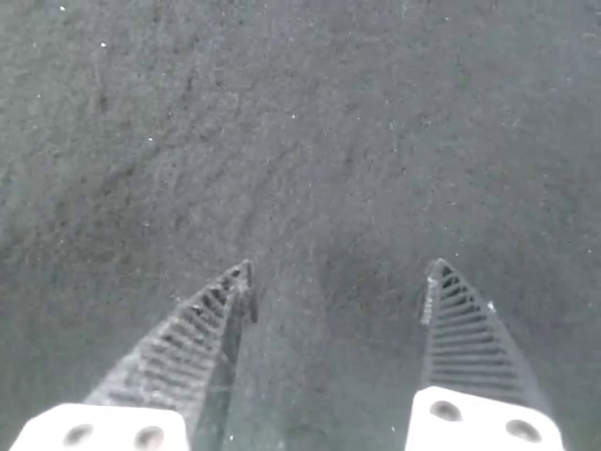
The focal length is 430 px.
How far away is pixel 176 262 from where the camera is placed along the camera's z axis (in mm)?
171

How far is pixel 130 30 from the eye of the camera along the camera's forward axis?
0.597 ft

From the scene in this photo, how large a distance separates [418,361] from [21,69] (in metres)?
0.202

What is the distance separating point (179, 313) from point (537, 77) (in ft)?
0.565

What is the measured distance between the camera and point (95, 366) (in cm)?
16.6

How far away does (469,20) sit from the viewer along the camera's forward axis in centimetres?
18.3

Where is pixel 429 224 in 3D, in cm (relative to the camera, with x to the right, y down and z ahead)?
(5.4, 0.2, 17.3)

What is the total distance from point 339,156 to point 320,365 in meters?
0.084

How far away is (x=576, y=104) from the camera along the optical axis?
179mm

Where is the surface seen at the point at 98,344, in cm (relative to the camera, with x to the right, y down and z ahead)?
(-7.7, 4.9, 16.7)

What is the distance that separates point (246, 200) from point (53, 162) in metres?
0.081

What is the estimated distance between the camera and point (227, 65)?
0.180m

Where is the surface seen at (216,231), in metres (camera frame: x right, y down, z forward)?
(-0.032, 0.005, 0.172)

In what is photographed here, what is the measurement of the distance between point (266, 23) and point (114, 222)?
10.5 cm

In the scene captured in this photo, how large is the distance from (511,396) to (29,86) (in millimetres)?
201

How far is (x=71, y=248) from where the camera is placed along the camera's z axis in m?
0.171

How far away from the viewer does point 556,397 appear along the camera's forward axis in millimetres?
165

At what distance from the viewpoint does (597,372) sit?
6.54 inches
